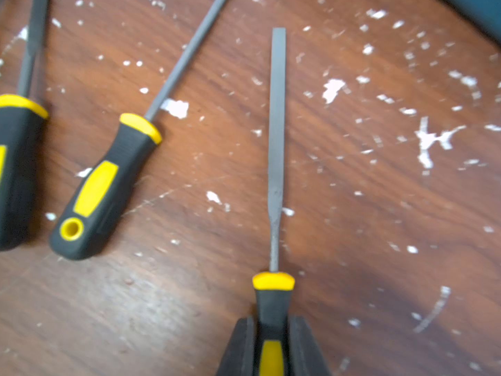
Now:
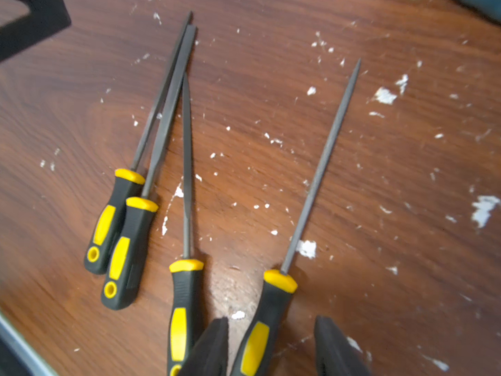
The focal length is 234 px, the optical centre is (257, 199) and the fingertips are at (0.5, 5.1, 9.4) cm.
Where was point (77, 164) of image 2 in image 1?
out of view
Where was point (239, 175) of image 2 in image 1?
[110, 29]
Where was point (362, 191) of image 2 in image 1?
[238, 63]
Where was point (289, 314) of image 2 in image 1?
[149, 170]
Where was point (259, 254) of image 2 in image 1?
[123, 110]
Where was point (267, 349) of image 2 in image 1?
[111, 190]
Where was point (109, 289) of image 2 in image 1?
out of view
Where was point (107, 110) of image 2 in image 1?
out of view
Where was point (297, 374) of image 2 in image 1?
[151, 231]
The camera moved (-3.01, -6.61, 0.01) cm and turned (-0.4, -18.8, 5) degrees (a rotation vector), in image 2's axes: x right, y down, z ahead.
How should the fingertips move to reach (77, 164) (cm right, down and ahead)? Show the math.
In image 1: out of view, so can't triangulate
Depth ≈ 17.9 cm
Right of the camera ≈ -13.8 cm
Down from the camera ≈ -2.5 cm
From the fingertips = (right, down, depth) − fingertips = (-13.8, -2.5, 17.9) − (0.5, 5.1, 9.4) = (-14.3, -7.6, 8.5) cm
Would the fingertips close on that exact spot? no
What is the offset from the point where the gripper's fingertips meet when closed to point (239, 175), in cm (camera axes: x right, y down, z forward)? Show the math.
In image 1: (110, 29)
Lens distortion: small
Corrected for the turn = (110, 29) rotated by (0.4, 18.8, -5) degrees = (189, 59)
Parallax in y = 59 − 175 = -116 px
Pixels from centre = 59 − 199 = -140 px
Depth = (focal length × move down − pixels from centre × move ahead) / parallax = (234 × (-6.61) − (-140) × 0.01) / (-116) = (-1546.74 − (-1.4)) / (-116) = -1545.34 / (-116) = 13.3 cm
Right of the camera = (x − centre x) × depth / focal length = (239 − 257) × 13.3 / 234 = -1.0 cm
Down from the camera = (y − centre y) × depth / focal length = (175 − 199) × 13.3 / 234 = -1.4 cm
From the fingertips = (right, down, depth) − fingertips = (-1.0, -1.4, 13.3) − (0.5, 5.1, 9.4) = (-1.5, -6.5, 3.9) cm
Would the fingertips close on that exact spot? no
